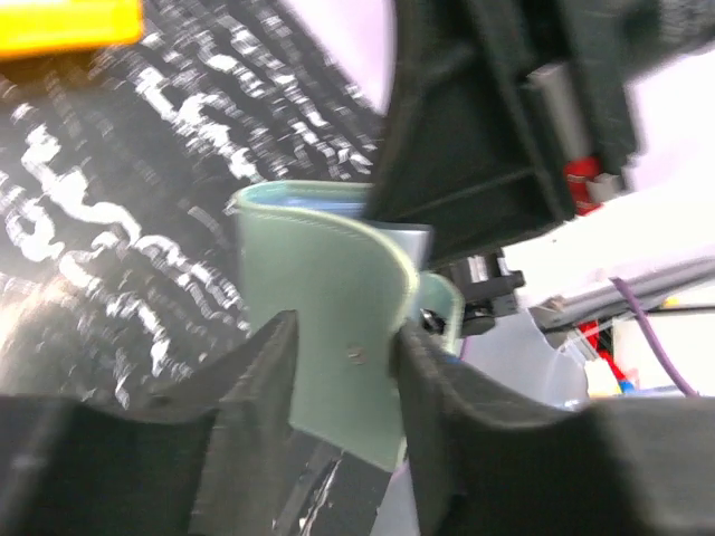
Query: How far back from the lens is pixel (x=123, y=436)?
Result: 1.6 in
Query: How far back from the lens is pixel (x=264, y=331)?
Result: 4.8 in
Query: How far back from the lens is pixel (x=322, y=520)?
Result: 12.8 in
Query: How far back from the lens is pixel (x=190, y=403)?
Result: 2.9 in
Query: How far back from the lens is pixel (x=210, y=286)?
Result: 13.3 in
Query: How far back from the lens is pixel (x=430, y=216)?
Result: 5.9 in
